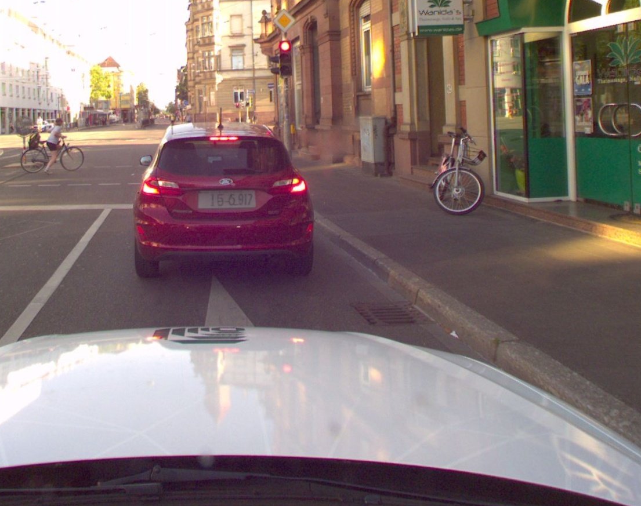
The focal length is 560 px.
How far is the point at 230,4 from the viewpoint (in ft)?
191

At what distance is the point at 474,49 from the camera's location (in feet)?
28.3

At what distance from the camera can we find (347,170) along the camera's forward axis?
13.8 m

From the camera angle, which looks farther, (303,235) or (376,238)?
(376,238)

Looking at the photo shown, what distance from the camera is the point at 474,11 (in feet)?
27.6

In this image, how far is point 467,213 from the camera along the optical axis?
8.25 meters

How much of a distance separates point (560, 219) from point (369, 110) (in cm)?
710

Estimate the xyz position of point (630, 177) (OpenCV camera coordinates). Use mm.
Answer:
(3418, -948, 7366)

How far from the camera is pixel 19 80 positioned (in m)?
68.6

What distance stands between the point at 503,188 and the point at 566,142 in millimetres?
1071

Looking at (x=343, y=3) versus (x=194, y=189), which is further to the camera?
(x=343, y=3)

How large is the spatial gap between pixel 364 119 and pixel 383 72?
110 centimetres

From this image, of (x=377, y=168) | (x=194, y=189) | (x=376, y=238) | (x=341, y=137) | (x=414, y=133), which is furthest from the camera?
(x=341, y=137)

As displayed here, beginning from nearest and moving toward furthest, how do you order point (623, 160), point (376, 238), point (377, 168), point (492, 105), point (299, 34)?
point (376, 238), point (623, 160), point (492, 105), point (377, 168), point (299, 34)

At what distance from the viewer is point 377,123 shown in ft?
40.2

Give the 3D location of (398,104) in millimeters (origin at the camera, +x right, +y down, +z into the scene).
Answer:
(1553, -3002, 11862)

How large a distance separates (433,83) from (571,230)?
198 inches

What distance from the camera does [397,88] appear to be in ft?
38.6

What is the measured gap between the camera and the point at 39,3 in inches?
659

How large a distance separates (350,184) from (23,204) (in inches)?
241

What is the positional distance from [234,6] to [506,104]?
5668 centimetres

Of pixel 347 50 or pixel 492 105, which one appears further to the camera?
pixel 347 50

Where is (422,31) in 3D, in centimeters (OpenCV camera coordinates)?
(149, -320, 832)
